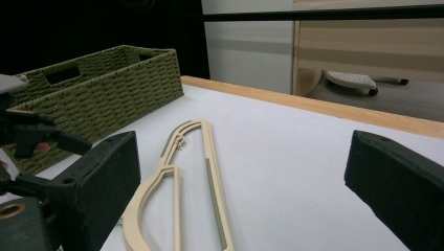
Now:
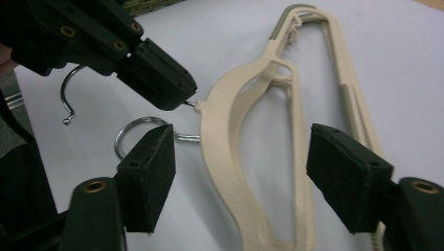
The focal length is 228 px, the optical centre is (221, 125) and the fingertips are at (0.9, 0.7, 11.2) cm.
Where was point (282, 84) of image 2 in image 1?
[170, 174]
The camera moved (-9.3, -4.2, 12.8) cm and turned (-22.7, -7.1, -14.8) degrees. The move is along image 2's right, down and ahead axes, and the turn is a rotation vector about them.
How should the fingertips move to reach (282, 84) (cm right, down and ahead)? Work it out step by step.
Match in image 1: (170, 174)
Lens distortion: small
Without the rotation = (170, 174) rotated by (22.7, 7.1, 14.8) degrees = (200, 72)
Parallax in x = 200 − 282 = -82 px
Pixels from centre = 200 − 221 = -21 px
Depth = (focal length × move right − pixels from centre × move ahead) ÷ parallax = (228 × (-9.3) − (-21) × 12.8) ÷ (-82) = (-2120.4 − (-268.8)) ÷ (-82) = -1851.6 ÷ (-82) = 22.6 cm
Right of the camera = (x − centre x) × depth ÷ focal length = (282 − 221) × 22.6 ÷ 228 = 6.0 cm
Down from the camera = (y − centre y) × depth ÷ focal length = (84 − 125) × 22.6 ÷ 228 = -4.1 cm
Offset = (right, down, depth) − fingertips = (6.0, -4.1, 22.6) − (0.9, 0.7, 11.2) = (5.1, -4.8, 11.4) cm
Would closing now pinch that exact spot? no
